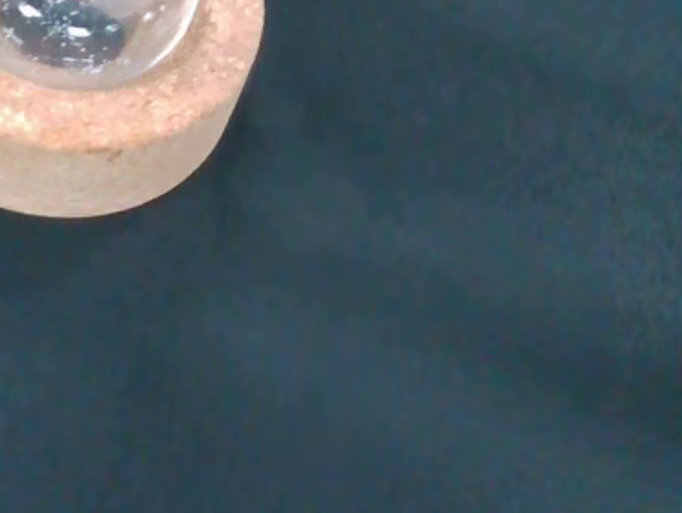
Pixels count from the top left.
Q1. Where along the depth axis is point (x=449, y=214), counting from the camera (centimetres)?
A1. It's roughly 25.6 centimetres from the lens.

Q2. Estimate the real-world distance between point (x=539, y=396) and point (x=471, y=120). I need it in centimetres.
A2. Best guess: 6.8 centimetres.

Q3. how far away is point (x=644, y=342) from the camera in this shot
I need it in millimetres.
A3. 260 millimetres.

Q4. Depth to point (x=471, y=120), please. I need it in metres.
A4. The camera is 0.269 metres from point (x=471, y=120).

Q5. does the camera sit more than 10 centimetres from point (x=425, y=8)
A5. Yes

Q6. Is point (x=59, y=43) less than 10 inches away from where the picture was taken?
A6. Yes

